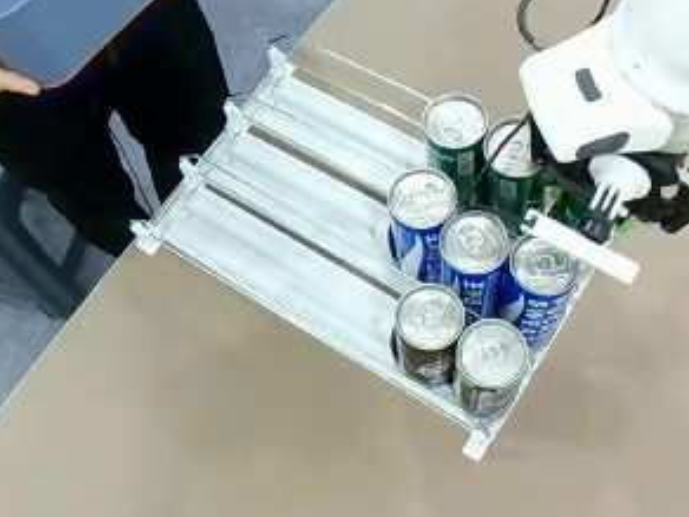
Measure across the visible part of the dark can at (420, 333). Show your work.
True size: about 4.8 cm
Edge pixels: (394, 329), (459, 339)
Apparent size = sqrt((459 - 394)^2 + (339 - 329)^2) = 66 px
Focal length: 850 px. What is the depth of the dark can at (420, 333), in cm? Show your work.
Depth = focal length * true size / apparent size = 850 * 4.8 / 66 = 61.8 cm
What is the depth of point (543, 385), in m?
0.70
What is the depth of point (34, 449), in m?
0.77
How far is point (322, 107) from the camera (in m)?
0.83
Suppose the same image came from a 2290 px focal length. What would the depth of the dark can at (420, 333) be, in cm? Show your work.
Depth = focal length * true size / apparent size = 2290 * 4.8 / 66 = 166.5 cm
